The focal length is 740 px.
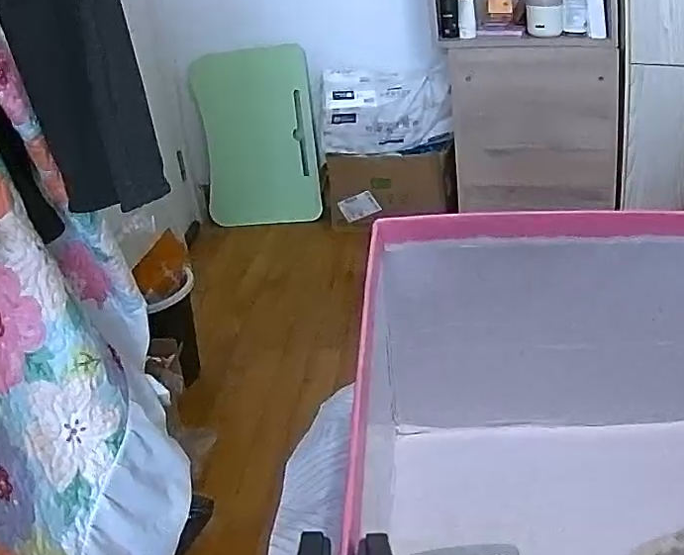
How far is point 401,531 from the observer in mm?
284

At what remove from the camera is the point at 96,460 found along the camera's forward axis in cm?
97.2

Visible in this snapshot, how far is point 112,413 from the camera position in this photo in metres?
0.999

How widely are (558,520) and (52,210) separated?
85.8 cm

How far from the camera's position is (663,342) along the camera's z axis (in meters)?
0.305

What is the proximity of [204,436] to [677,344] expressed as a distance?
1.284 metres

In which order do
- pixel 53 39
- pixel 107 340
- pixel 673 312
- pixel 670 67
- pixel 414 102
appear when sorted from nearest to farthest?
pixel 673 312
pixel 53 39
pixel 107 340
pixel 670 67
pixel 414 102

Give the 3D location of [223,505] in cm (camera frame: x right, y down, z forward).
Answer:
(-22.1, 41.7, 131.1)

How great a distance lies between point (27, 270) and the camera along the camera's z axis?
91.3 centimetres

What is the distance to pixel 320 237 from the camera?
91.65 inches

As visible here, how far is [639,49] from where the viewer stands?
1742mm

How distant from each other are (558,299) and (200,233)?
7.312 feet

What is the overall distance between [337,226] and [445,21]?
75.6 cm

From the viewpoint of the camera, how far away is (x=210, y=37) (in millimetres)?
2259

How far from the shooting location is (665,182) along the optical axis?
6.222 ft

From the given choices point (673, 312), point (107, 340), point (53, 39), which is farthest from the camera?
point (107, 340)

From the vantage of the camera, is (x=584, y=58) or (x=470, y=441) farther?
(x=584, y=58)

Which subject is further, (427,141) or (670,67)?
(427,141)

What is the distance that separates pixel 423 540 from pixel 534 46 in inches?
69.23

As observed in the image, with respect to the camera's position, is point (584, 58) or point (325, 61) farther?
point (325, 61)

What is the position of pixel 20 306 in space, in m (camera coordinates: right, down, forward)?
(-0.418, 0.028, 0.902)

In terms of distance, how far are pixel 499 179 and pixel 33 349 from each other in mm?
1418

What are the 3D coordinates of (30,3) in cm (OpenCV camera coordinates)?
(-34.9, -32.3, 75.2)
